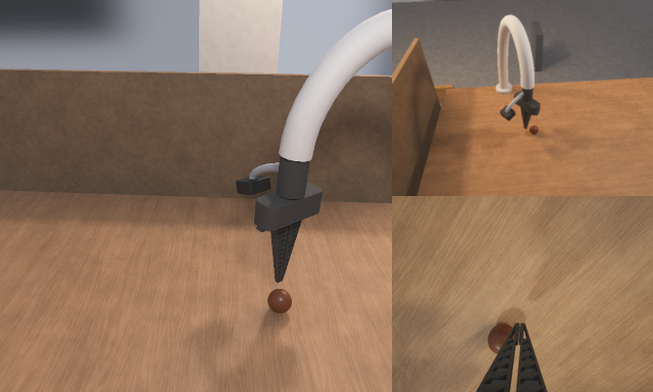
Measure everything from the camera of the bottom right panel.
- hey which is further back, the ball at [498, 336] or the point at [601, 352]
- The point at [601, 352] sits farther back.
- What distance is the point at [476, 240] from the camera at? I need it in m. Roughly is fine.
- 0.15 m from the camera.
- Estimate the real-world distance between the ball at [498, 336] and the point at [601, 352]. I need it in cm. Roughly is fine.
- Roughly 17 cm.
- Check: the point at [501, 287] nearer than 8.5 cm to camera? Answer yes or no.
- no
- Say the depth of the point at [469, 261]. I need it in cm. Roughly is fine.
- I'd say 16 cm.
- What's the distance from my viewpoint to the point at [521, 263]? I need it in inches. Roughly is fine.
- About 6 in.
